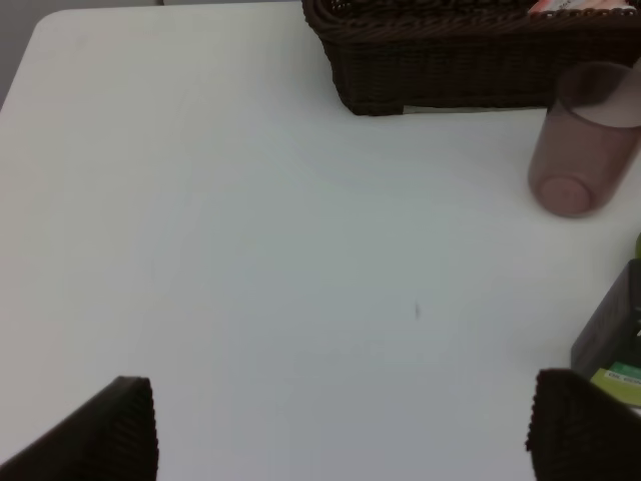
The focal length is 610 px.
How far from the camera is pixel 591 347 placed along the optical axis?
0.38 m

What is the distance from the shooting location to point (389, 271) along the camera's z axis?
18.42 inches

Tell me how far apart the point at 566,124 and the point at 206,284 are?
0.933 ft

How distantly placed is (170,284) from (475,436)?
24.2 centimetres

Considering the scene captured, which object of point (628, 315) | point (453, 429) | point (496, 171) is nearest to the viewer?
point (628, 315)

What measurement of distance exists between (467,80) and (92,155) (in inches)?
13.34

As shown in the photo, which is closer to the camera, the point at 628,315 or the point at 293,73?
the point at 628,315

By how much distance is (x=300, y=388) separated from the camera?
0.41 m

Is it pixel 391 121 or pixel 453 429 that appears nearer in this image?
pixel 453 429

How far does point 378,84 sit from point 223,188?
16.2cm

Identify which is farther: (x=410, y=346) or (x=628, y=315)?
(x=410, y=346)

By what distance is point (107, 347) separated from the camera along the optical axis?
43.1cm

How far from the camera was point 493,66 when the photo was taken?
0.51 meters

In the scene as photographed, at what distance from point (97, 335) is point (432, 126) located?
34.1cm

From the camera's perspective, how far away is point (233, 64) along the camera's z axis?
636 mm

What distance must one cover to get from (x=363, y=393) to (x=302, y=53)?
38.4cm

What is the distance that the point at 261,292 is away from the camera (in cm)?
45.8

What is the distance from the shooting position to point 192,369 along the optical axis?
1.375 feet

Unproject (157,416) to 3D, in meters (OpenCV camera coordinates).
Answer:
(-0.105, 0.117, 0.398)

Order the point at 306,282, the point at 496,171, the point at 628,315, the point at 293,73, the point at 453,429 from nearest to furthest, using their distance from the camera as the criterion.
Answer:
the point at 628,315, the point at 453,429, the point at 306,282, the point at 496,171, the point at 293,73

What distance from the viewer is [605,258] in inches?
18.57

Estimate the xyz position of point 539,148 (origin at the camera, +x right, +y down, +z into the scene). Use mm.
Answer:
(171, -68, 476)

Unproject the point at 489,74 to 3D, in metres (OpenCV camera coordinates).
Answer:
(0.144, -0.137, 0.522)
